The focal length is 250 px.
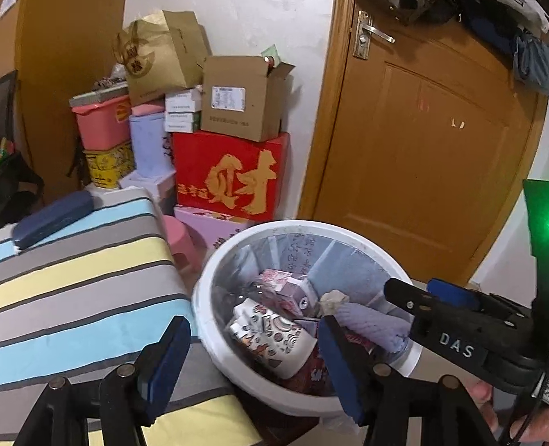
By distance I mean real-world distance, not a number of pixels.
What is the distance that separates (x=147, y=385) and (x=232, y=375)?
117mm

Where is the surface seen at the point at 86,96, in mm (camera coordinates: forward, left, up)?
(647, 668, 499)

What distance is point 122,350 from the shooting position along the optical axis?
157 mm

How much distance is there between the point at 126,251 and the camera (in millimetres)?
251

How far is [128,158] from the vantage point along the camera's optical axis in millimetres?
896

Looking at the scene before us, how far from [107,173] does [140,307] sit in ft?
2.940

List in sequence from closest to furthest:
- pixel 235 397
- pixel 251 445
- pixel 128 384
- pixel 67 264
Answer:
1. pixel 128 384
2. pixel 251 445
3. pixel 235 397
4. pixel 67 264

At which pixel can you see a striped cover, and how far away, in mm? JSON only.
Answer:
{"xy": [54, 287], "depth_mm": 188}

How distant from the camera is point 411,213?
874 millimetres

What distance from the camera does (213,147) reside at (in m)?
0.803

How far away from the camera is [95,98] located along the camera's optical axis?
0.651 metres

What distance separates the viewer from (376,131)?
0.763 meters

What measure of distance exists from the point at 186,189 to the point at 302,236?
712 millimetres

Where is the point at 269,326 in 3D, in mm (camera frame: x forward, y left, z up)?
(219, 4, -96)

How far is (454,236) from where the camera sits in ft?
2.803

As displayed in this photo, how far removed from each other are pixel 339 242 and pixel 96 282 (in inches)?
11.78

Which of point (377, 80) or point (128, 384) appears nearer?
point (128, 384)

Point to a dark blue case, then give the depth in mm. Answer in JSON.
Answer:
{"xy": [52, 219], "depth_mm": 251}

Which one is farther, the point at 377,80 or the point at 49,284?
the point at 377,80
